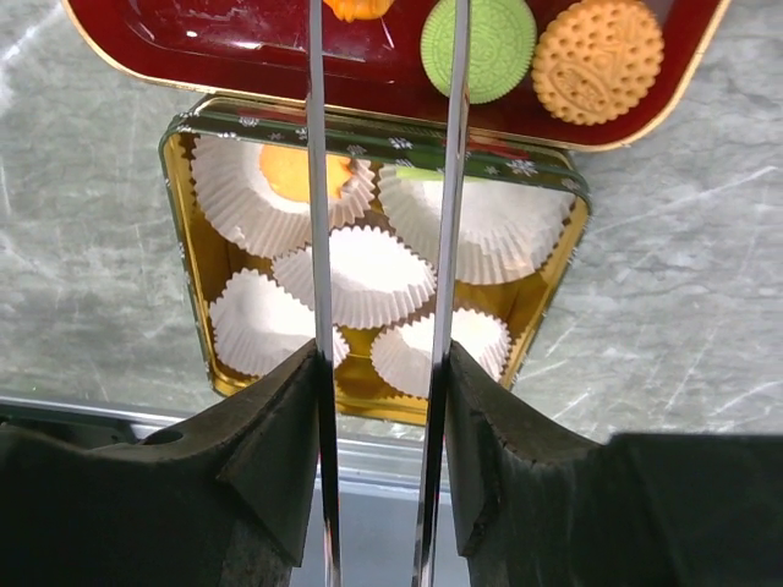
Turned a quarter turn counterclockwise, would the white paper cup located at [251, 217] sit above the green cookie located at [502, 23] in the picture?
no
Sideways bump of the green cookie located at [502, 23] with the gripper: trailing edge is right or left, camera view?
left
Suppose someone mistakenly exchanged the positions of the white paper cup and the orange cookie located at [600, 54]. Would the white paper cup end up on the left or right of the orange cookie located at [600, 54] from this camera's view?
right
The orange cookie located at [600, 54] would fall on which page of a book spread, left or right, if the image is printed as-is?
right
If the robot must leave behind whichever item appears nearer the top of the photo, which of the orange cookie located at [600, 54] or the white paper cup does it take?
the white paper cup
